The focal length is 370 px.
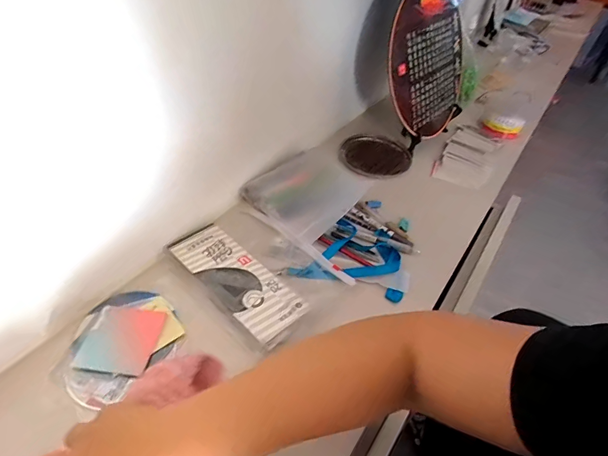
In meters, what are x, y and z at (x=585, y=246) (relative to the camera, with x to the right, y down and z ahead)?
(0.845, 0.056, 1.124)

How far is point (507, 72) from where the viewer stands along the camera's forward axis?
87.2 cm

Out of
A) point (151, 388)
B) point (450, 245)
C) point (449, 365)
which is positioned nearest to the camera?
point (449, 365)

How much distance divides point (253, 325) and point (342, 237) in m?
0.214

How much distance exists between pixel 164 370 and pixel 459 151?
0.660 meters

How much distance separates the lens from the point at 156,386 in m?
0.325

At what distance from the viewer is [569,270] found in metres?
1.154

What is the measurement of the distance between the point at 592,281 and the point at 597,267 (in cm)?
4.5

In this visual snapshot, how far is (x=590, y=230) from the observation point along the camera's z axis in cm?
112.7

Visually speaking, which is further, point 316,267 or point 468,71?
point 468,71

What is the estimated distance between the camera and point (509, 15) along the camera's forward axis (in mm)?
915

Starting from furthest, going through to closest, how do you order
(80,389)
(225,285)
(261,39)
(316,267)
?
(261,39) > (316,267) > (225,285) > (80,389)

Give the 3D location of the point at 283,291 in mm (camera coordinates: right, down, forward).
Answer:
(-27, 83, 489)

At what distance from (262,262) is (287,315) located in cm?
11.0

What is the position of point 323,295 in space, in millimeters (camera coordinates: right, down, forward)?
(27, 90, 502)

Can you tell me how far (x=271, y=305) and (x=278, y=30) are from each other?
0.440 metres

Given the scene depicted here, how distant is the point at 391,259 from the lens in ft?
1.804

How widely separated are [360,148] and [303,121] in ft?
0.426

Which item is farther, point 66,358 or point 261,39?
point 261,39

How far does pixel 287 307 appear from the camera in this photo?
0.470 metres

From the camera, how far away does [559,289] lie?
3.873 ft

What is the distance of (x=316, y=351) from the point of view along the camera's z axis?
0.304 m
